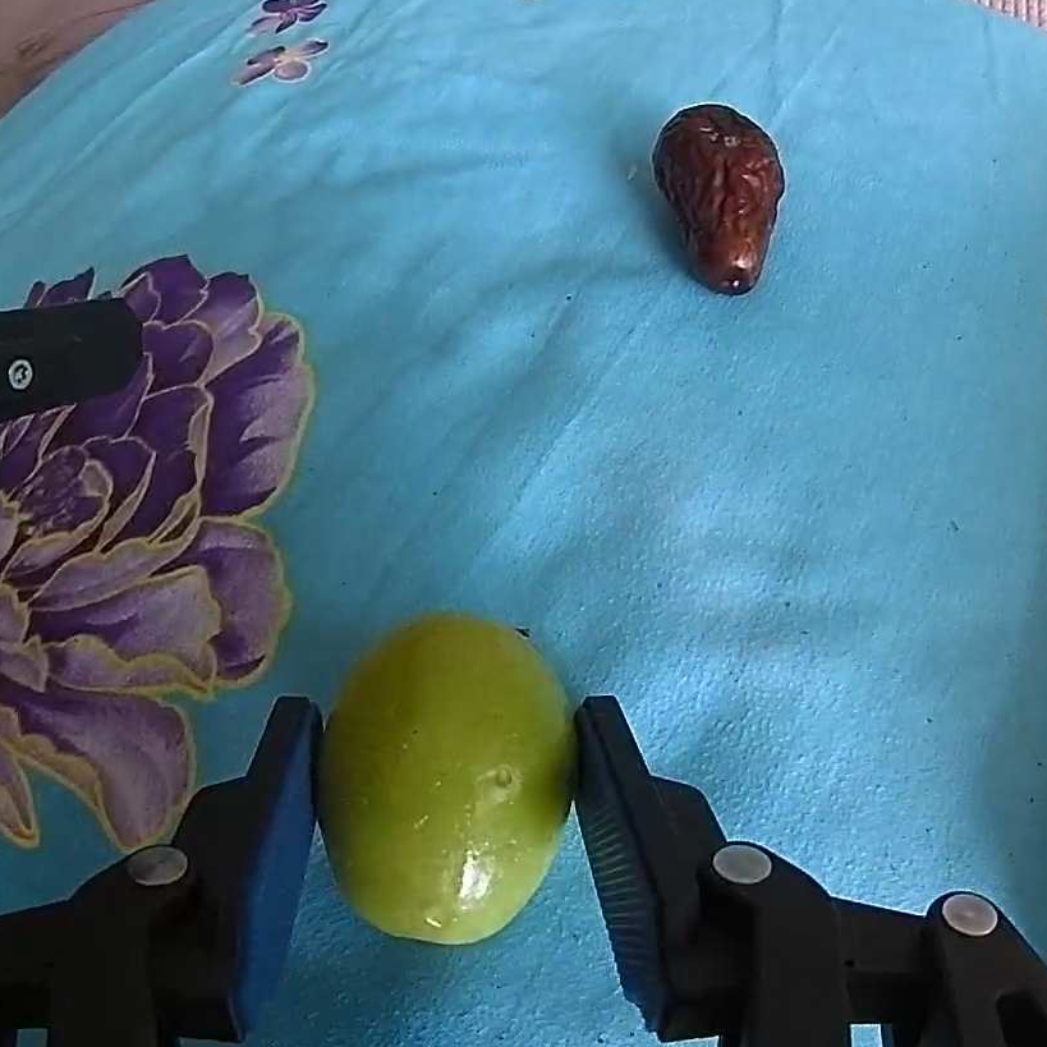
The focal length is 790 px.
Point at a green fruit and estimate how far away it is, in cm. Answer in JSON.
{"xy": [445, 760], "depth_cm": 10.1}
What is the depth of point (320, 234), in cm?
22.4
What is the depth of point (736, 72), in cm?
22.5
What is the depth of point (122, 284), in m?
0.234
